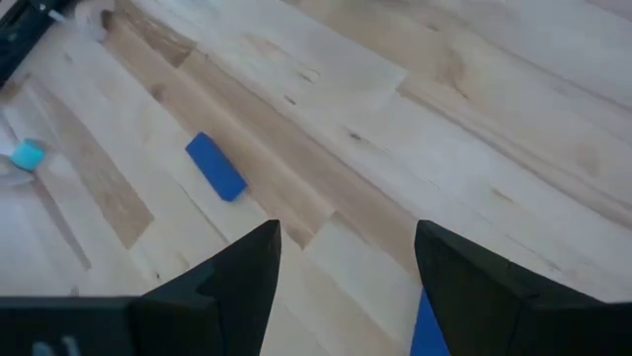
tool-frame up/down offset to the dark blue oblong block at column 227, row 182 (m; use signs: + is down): 0.05
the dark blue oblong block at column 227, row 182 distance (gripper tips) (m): 0.21
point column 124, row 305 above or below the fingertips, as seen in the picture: below
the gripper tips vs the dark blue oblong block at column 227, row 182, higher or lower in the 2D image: lower
